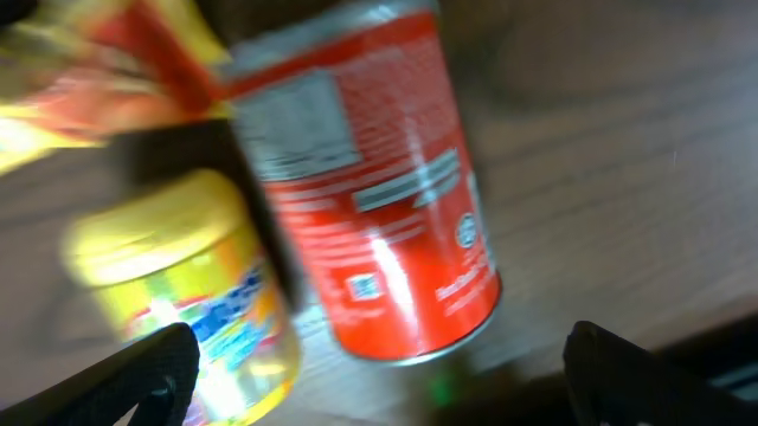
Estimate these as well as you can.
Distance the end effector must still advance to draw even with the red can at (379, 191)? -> 2.3 centimeters
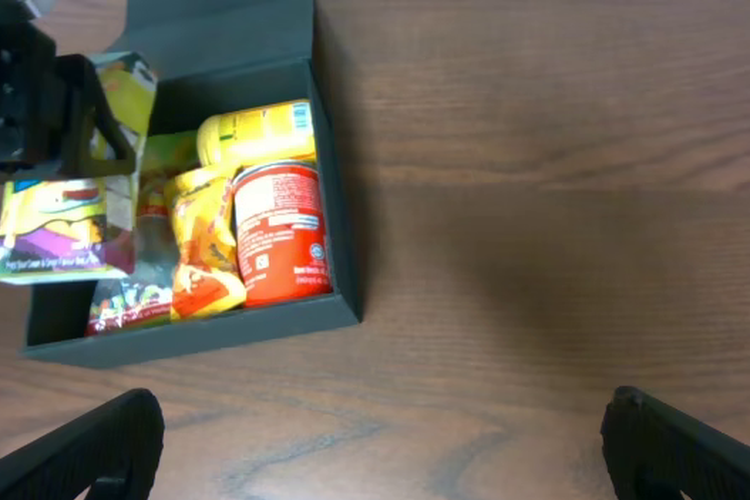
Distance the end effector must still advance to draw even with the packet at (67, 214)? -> 17.6 centimeters
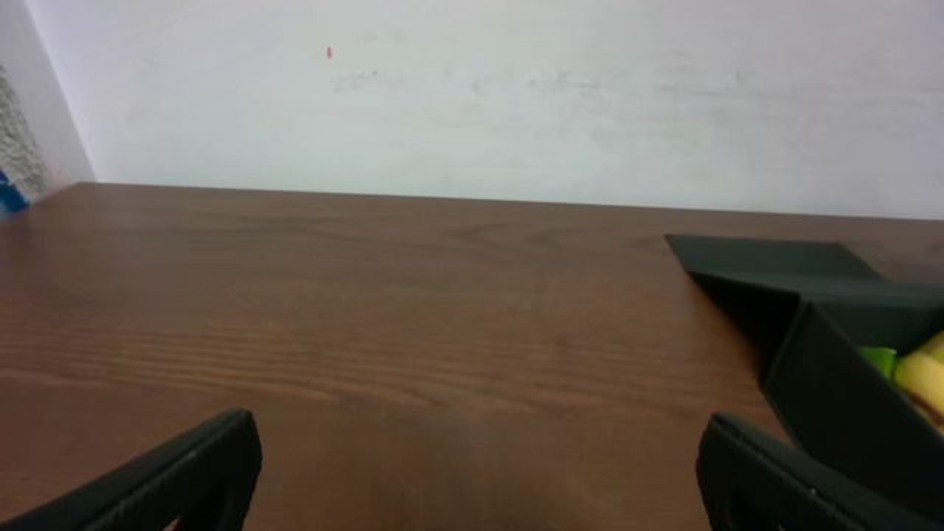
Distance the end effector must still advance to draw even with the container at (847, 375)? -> 13.7 centimeters
